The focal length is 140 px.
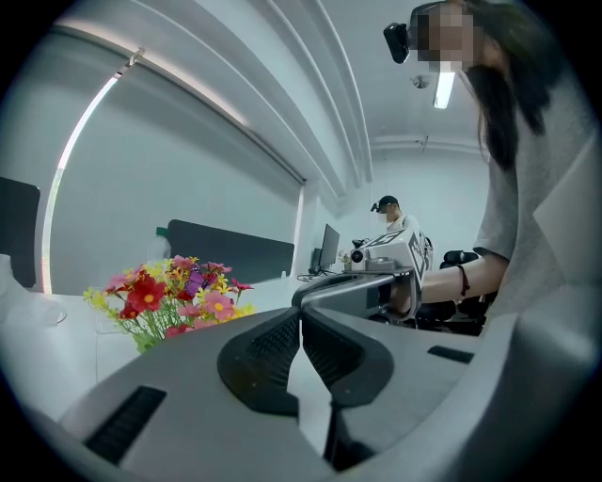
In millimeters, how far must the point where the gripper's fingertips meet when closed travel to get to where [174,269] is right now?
167

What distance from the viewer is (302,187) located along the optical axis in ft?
5.200

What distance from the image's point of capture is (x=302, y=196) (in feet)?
5.205

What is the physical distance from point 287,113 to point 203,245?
1.104 meters

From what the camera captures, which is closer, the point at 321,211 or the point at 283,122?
the point at 283,122

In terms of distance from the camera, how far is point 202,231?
0.449 meters

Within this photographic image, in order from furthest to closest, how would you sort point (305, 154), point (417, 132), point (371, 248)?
1. point (417, 132)
2. point (305, 154)
3. point (371, 248)

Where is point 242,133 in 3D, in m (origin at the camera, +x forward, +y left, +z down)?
(0.808, 0.415, -0.743)

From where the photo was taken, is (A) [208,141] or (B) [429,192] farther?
(B) [429,192]

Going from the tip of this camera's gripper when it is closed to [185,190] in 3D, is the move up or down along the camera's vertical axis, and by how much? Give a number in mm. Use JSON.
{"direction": "up", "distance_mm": 301}

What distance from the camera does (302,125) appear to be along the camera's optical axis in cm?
99.2

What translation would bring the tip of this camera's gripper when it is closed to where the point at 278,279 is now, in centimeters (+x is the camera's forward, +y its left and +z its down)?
(79.8, 15.9, 20.5)

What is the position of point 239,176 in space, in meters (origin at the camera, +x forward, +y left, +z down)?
(0.858, 0.417, -0.424)

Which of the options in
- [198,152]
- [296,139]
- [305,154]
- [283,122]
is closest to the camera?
[198,152]

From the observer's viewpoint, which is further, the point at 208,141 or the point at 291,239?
the point at 291,239

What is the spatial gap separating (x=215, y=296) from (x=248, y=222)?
94.6cm

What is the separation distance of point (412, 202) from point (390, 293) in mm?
2231

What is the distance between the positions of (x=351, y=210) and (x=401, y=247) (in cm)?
209.6

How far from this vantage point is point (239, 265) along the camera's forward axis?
2.008 ft

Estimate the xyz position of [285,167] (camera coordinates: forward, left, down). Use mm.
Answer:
(1247, 154, -688)

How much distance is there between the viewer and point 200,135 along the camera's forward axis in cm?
57.7

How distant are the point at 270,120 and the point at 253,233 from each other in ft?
2.775

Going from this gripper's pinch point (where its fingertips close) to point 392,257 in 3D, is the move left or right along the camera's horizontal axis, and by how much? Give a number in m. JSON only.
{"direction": "right", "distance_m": 0.100}

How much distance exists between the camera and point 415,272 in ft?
0.417

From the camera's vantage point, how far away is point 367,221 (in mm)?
1965

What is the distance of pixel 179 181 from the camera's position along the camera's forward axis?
0.538 m

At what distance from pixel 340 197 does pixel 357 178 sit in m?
0.423
